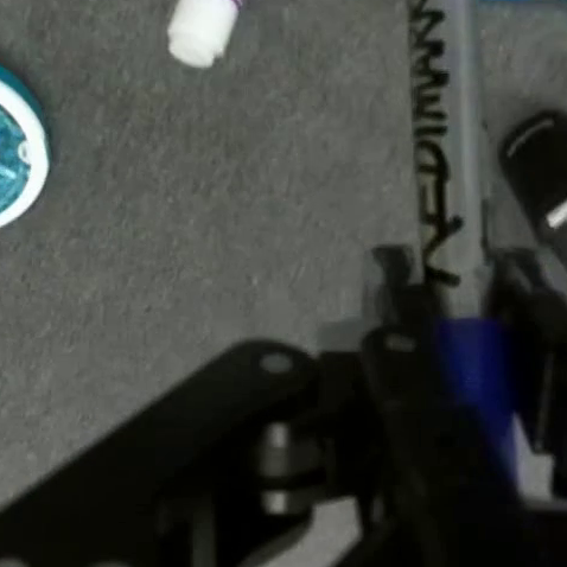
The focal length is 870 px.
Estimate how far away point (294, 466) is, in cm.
11.9
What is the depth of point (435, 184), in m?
0.164
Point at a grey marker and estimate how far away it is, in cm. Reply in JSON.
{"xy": [446, 57], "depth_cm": 16.7}
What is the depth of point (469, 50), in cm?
16.7
